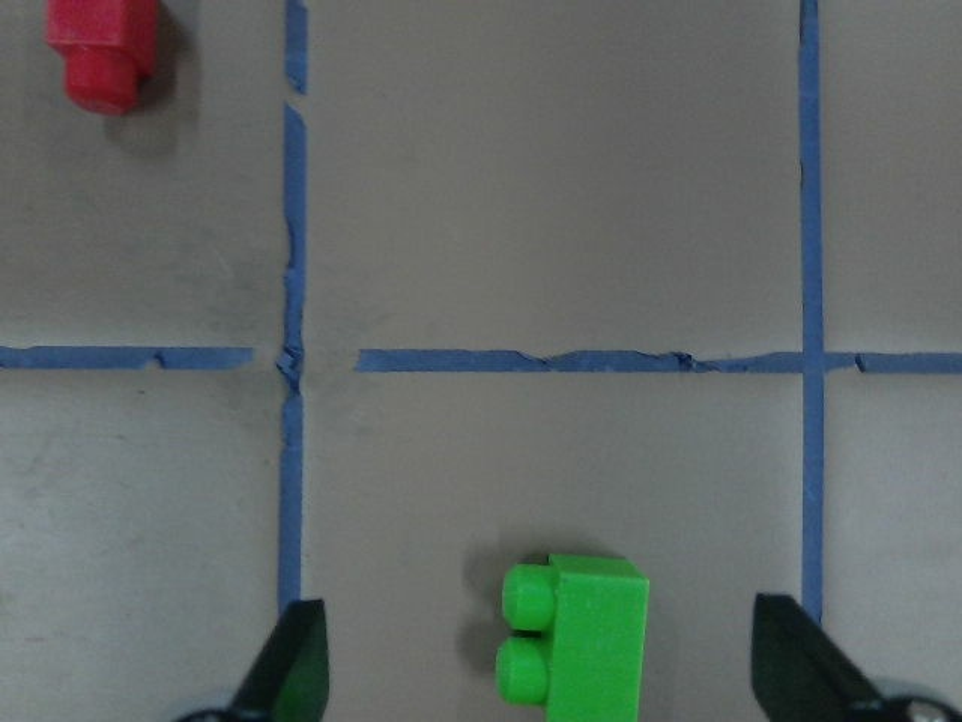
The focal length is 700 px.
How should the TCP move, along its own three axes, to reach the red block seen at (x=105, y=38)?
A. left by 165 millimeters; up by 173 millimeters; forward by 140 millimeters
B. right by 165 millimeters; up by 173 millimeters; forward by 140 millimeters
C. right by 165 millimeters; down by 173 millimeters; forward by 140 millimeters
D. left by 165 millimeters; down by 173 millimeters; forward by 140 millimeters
A
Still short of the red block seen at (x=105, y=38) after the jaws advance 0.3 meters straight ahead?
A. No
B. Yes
A
